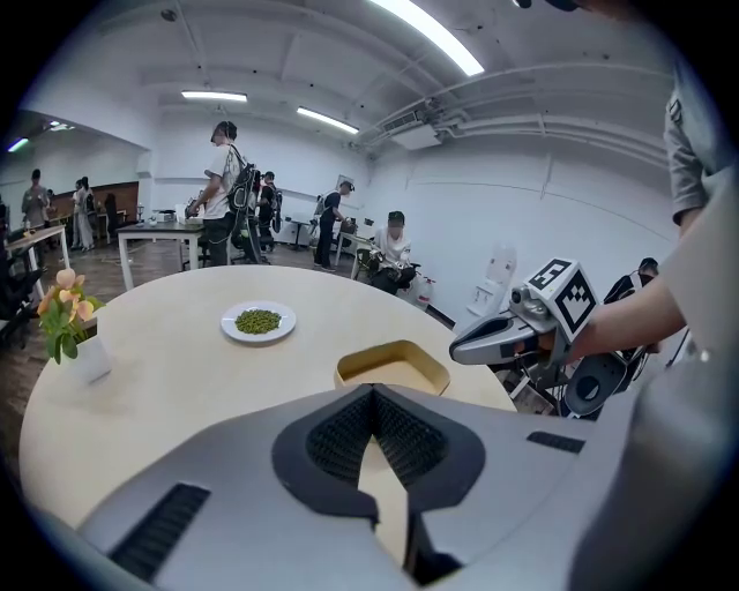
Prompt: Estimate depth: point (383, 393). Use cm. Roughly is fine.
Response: Depth: 10 centimeters.

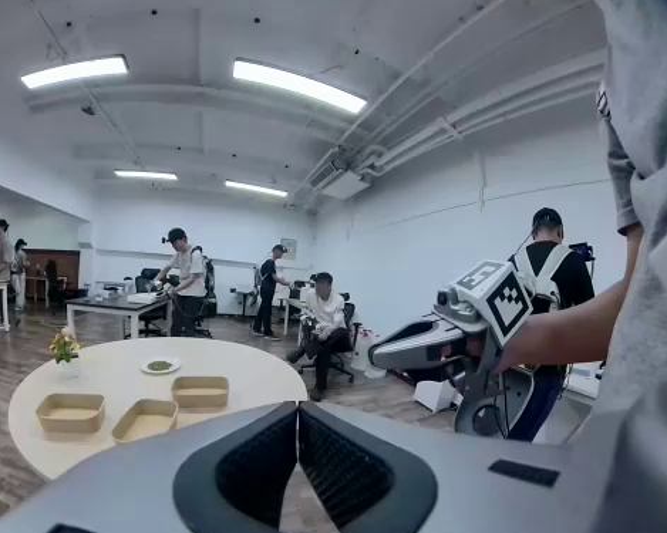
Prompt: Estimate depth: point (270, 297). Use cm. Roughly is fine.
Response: Depth: 378 centimeters.

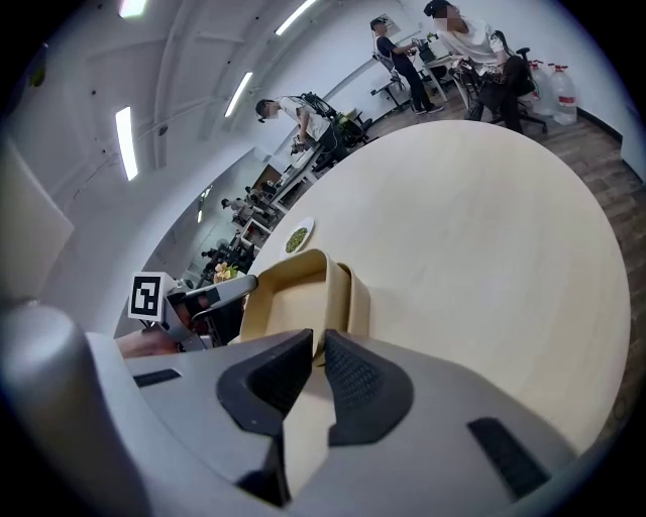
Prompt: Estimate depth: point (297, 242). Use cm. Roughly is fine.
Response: Depth: 42 centimeters.

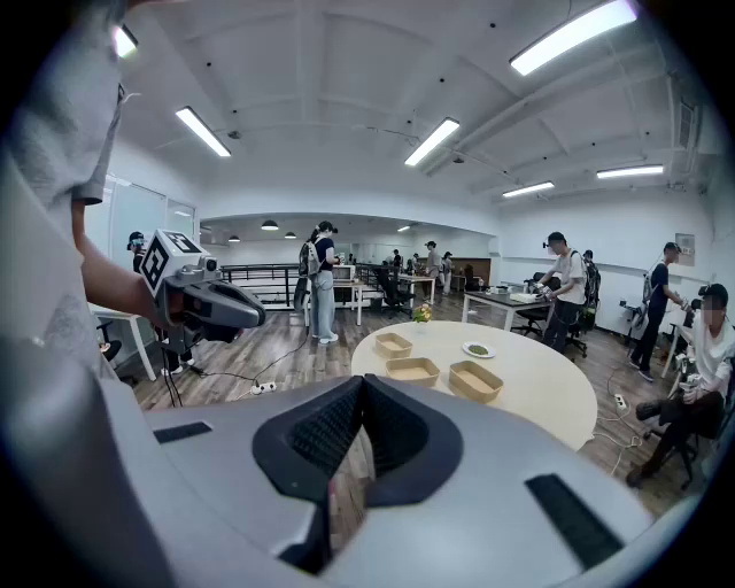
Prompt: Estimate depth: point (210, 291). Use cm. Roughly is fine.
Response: Depth: 18 centimeters.

